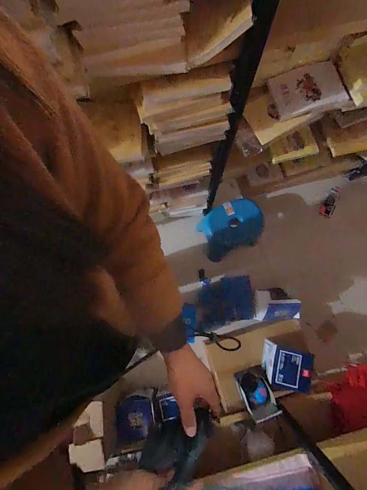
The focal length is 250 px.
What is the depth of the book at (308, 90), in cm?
69.3
